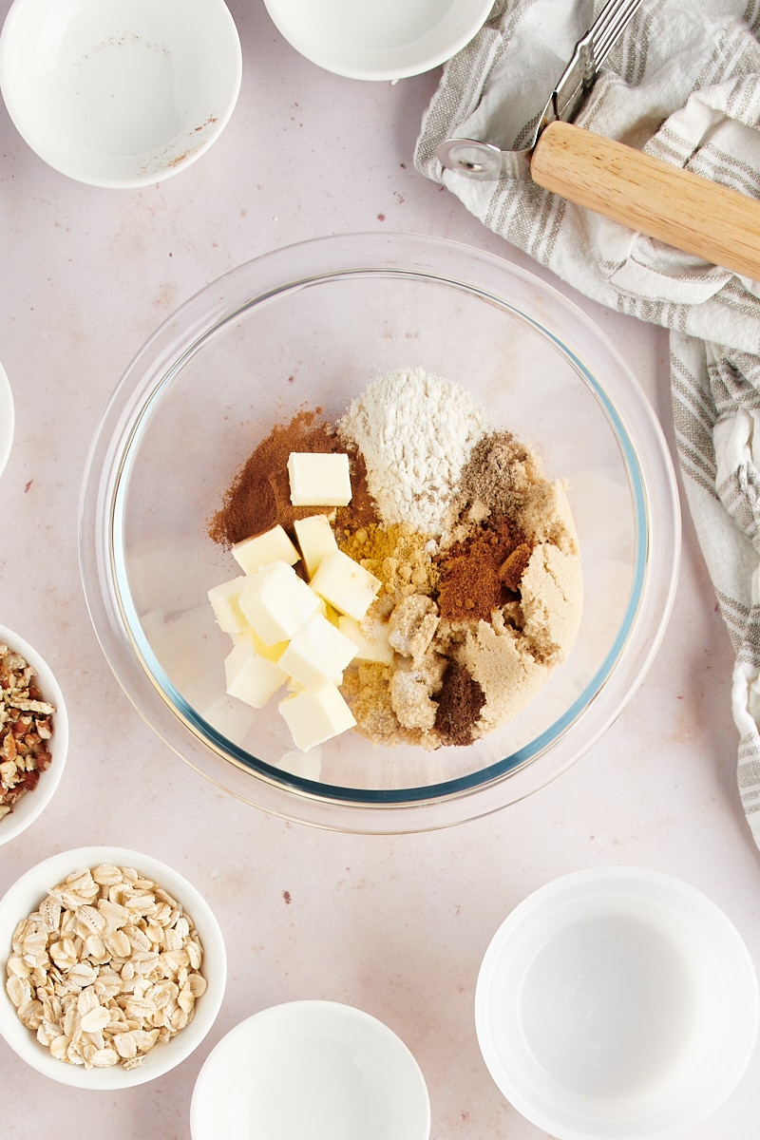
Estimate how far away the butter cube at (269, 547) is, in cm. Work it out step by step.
Opposite edges: (239, 566), (292, 542)
Actual size ≈ 2.4 cm
Size in the image = sqrt((292 - 239)^2 + (566 - 542)^2) = 58 px
Focal length ≈ 2020 px
Depth = focal length * actual size / size in the image = 2020 * 2.4 / 58 = 83.6 cm
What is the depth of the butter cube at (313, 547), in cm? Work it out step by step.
Opposite edges: (295, 521), (311, 579)
Actual size ≈ 2.6 cm
Size in the image = sqrt((311 - 295)^2 + (579 - 521)^2) = 60 px
Depth = focal length * actual size / size in the image = 2020 * 2.6 / 60 = 87.5 cm
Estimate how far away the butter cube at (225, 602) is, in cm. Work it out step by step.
Opposite edges: (229, 580), (232, 636)
Actual size ≈ 2.3 cm
Size in the image = sqrt((232 - 229)^2 + (636 - 580)^2) = 56 px
Depth = focal length * actual size / size in the image = 2020 * 2.3 / 56 = 83.0 cm
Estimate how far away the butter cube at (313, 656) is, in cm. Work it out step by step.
Opposite edges: (337, 628), (294, 680)
Actual size ≈ 2.8 cm
Size in the image = sqrt((337 - 294)^2 + (680 - 628)^2) = 67 px
Depth = focal length * actual size / size in the image = 2020 * 2.8 / 67 = 84.4 cm
